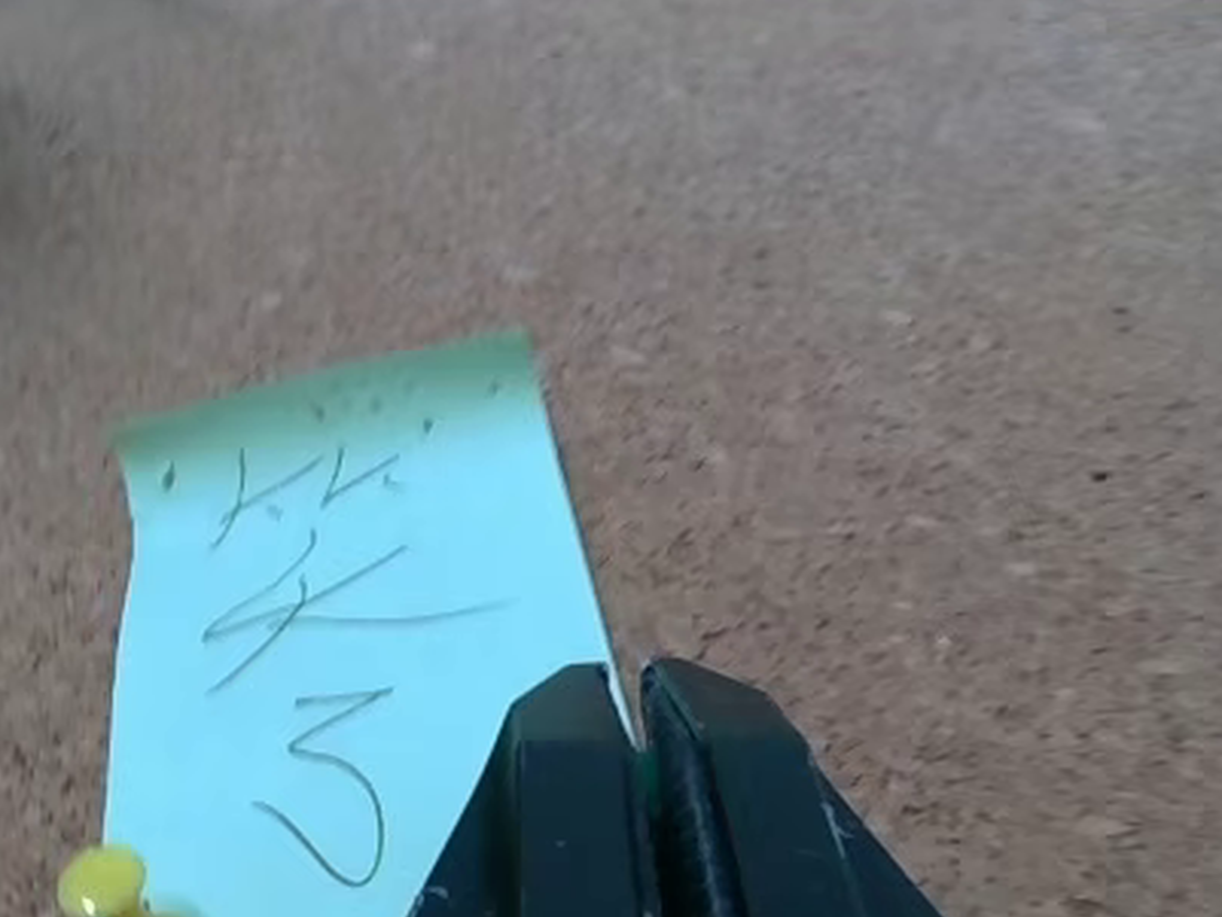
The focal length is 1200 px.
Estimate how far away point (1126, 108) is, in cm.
19.3
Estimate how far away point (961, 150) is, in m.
0.187
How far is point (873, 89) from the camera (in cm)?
20.4
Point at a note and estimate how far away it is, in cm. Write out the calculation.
Location: (361, 571)
Edge pixels: (109, 734), (595, 606)
Apparent size = √((595 − 109)² + (734 − 606)²) = 503 px
Real size ≈ 5.2 cm
Distance = focal length × real size / apparent size = 1200 × 5.2 / 503 = 12.4 cm
